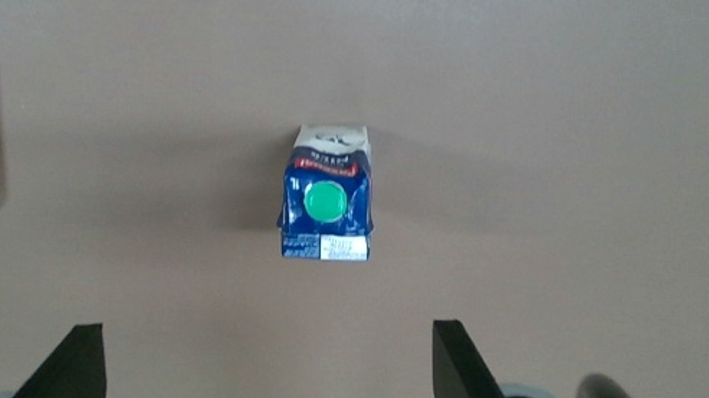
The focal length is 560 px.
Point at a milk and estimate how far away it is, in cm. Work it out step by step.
Pixel: (330, 191)
Edges: (284, 193), (370, 193)
Apparent size = 370 - 284 = 86 px
True size ≈ 7.1 cm
Depth = focal length × true size / apparent size = 560 × 7.1 / 86 = 46.2 cm
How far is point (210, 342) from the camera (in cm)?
69.6
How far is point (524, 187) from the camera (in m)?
0.64
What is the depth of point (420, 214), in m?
0.66
